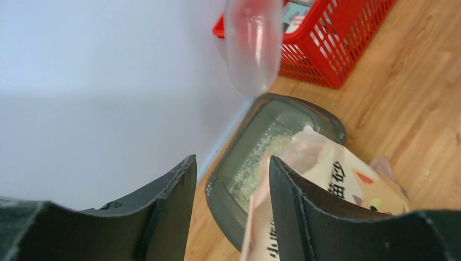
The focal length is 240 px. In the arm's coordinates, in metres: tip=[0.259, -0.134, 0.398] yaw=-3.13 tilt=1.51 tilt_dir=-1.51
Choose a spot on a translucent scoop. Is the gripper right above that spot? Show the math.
Translucent scoop: pixel (253, 31)
Where the gripper would land: (386, 242)
Offset right in the picture ≈ 0.011 m, ignoring height (the point only appears left of the landing spot because of the viewpoint)
Offset up in the picture ≈ 0.154 m
Picture right, in the arm's axes = (cos(yaw), sin(yaw)) = (cos(-3.13), sin(-3.13)) = (-1.000, -0.012)
Picture up, in the arm's axes = (-sin(yaw), cos(yaw)) = (0.012, -1.000)
Move = offset right × picture right + offset up × picture up = 0.011 × (-1.000, -0.012) + 0.154 × (0.012, -1.000) = (-0.009, -0.154) m
Target = tip + move = (0.259, -0.134) + (-0.009, -0.154) = (0.250, -0.288) m
Length of the move = √((-0.009)² + (-0.154)²) = 0.154 m
Lined up (within 0.02 m)? 0.154 ≥ 0.02, so no
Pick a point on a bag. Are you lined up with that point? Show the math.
Bag: pixel (362, 183)
Where the gripper would land: (386, 242)
Offset right in the picture ≈ 0.021 m, ignoring height (the point only appears left of the landing spot because of the viewpoint)
Offset up in the picture ≈ 0.056 m
Picture right, in the arm's axes = (cos(yaw), sin(yaw)) = (cos(-3.13), sin(-3.13)) = (-1.000, -0.012)
Picture up, in the arm's axes = (-sin(yaw), cos(yaw)) = (0.012, -1.000)
Move = offset right × picture right + offset up × picture up = 0.021 × (-1.000, -0.012) + 0.056 × (0.012, -1.000) = (-0.020, -0.056) m
Target = tip + move = (0.259, -0.134) + (-0.020, -0.056) = (0.239, -0.190) m
Length of the move = √((-0.020)² + (-0.056)²) = 0.059 m
Lined up (within 0.02 m)? 0.059 ≥ 0.02, so no
